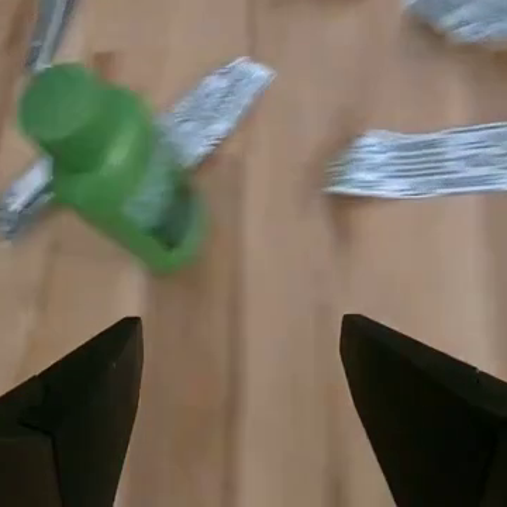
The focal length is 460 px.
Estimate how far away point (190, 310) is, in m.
0.187
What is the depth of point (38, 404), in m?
0.064
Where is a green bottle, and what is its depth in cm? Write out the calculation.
Location: (120, 182)
Edge pixels: (56, 201), (163, 138)
Span in pixels = √((163 − 56)² + (201 − 138)²) = 124 px
Actual span ≈ 3.6 cm
Distance = focal length × actual span ÷ span in pixels = 460 × 3.6 ÷ 124 = 13.4 cm
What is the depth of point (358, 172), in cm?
17.9
